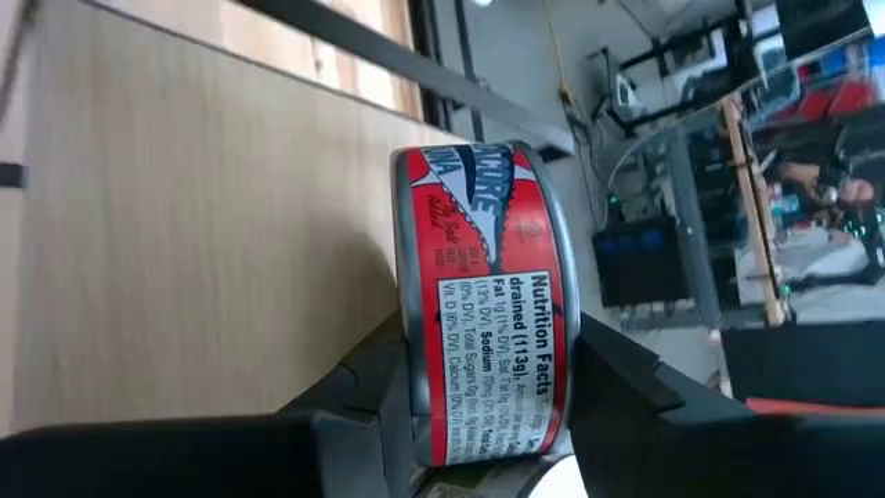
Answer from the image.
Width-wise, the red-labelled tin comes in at 3.3 centimetres.
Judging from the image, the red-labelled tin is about 6.6 centimetres long.
